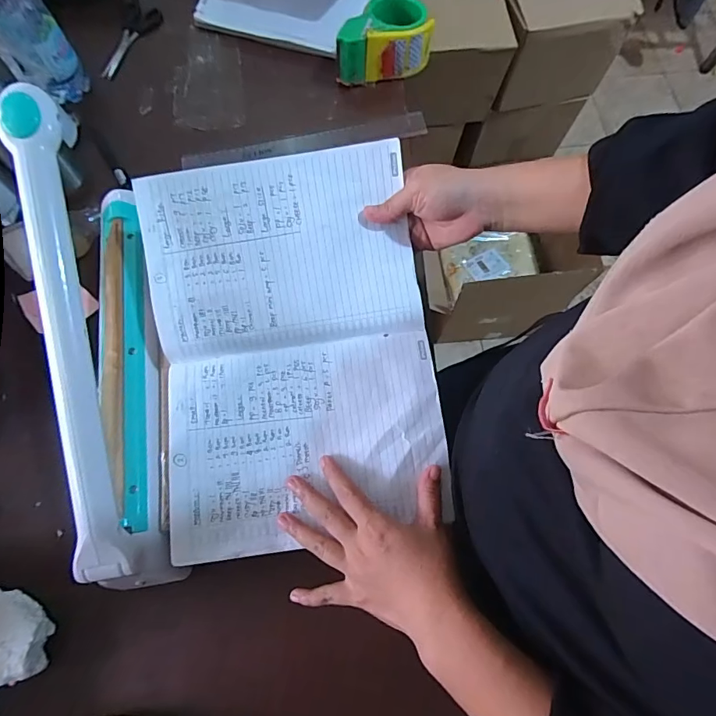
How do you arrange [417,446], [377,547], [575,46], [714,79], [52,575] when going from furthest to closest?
[714,79], [575,46], [52,575], [417,446], [377,547]

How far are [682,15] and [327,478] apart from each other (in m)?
1.969

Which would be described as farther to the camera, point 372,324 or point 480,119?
point 480,119

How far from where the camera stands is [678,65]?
1712mm

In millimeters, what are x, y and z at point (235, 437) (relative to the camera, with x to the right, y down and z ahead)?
(-110, 72, 392)

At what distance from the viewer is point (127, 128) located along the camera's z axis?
60.8 centimetres

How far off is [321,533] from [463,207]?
11.78 inches

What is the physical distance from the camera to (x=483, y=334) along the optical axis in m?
1.261

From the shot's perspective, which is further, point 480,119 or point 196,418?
point 480,119

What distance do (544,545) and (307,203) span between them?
333 mm

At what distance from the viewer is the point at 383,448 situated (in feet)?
1.260

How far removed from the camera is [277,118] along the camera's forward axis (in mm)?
613

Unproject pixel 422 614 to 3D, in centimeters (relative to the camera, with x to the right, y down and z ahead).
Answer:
(4.4, 17.6, 29.8)

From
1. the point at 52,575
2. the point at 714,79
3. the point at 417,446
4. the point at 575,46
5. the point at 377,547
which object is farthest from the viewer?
the point at 714,79

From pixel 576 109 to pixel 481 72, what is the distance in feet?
1.002

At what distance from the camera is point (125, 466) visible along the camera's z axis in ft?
1.271

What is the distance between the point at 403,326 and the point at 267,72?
1.585 ft

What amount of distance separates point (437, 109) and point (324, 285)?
651 millimetres

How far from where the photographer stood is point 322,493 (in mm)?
379

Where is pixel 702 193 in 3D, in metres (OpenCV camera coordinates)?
(0.134, -0.064, 0.174)

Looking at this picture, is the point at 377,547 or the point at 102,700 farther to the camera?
the point at 102,700

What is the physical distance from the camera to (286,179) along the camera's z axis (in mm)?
404

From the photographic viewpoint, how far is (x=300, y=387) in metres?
0.408
